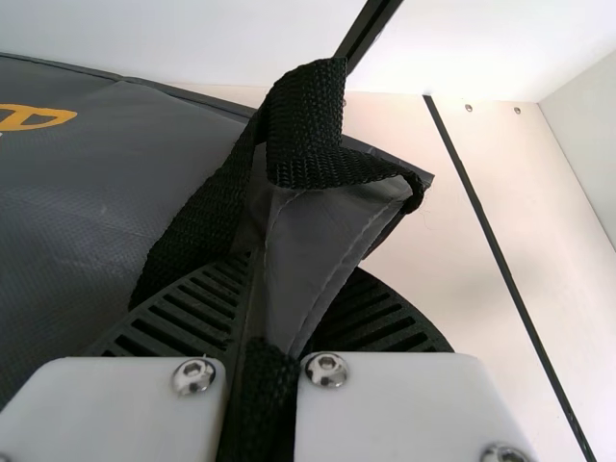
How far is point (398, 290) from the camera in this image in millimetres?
410

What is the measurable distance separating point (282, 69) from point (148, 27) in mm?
146

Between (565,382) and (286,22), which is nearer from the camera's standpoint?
(286,22)

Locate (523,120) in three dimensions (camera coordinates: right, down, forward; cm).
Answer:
(38.4, -18.6, 66.5)

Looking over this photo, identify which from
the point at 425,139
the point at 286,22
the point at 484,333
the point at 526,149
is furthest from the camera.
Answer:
the point at 526,149

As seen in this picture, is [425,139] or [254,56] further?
[425,139]

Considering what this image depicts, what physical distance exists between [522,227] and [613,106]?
0.29m

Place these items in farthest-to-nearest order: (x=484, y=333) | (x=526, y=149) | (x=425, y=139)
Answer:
(x=526, y=149) → (x=425, y=139) → (x=484, y=333)

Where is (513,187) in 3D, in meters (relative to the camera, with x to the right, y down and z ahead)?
(0.318, -0.059, 0.577)

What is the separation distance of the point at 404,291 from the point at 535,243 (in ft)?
0.88

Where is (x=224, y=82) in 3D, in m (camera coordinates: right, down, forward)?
(-0.092, -0.158, 0.413)

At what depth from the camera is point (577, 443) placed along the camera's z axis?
44.1 cm

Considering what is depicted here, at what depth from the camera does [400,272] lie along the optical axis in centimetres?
42.0

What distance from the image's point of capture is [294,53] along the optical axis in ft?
1.32

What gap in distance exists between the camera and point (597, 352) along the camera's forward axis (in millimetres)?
519

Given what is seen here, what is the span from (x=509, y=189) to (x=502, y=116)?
0.493 feet

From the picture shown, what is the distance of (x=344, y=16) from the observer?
376mm

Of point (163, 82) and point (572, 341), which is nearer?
point (163, 82)

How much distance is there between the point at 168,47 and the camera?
1.149ft

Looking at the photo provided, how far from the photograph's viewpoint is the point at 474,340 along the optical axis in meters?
0.43

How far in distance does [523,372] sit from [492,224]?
0.19 m

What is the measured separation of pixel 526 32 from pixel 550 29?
0.132 feet

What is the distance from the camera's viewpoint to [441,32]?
0.44m
